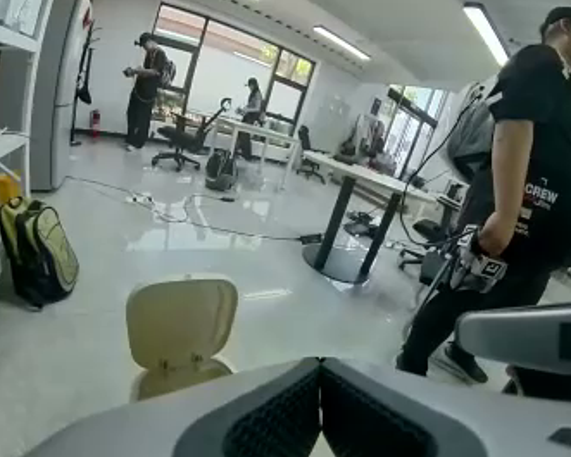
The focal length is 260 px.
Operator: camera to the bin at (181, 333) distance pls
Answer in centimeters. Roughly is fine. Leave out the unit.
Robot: 44
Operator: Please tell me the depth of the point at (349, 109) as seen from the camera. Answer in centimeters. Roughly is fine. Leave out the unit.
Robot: 545
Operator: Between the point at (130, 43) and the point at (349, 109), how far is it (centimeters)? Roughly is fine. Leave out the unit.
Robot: 446
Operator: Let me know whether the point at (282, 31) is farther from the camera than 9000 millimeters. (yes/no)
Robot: No
